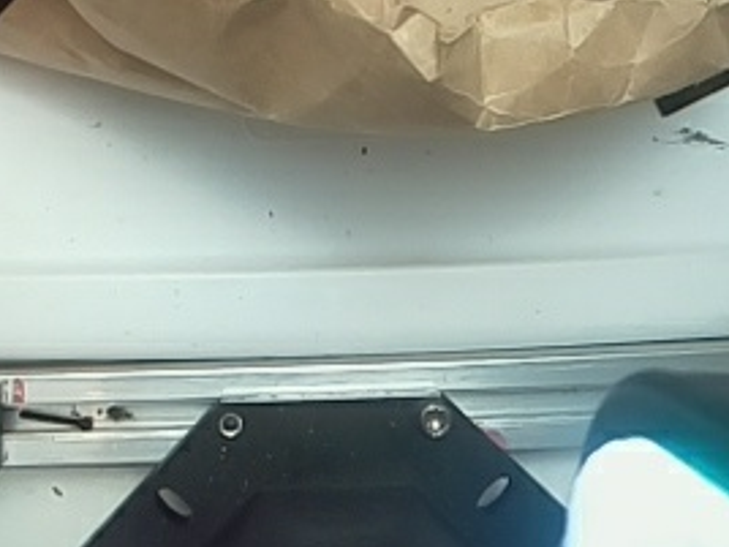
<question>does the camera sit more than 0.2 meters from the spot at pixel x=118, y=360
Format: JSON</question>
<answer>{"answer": true}</answer>
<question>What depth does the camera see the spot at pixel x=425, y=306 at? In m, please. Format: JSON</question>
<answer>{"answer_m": 0.291}</answer>
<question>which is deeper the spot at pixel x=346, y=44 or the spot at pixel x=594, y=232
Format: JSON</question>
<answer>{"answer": "spot at pixel x=594, y=232"}</answer>
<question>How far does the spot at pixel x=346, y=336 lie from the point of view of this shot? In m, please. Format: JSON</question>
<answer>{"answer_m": 0.289}</answer>
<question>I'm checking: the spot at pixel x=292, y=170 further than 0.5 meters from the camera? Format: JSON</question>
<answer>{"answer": false}</answer>
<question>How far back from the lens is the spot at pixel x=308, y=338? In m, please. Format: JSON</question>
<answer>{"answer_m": 0.288}</answer>
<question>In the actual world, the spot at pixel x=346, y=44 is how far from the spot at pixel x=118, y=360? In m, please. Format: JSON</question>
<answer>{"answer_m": 0.151}</answer>
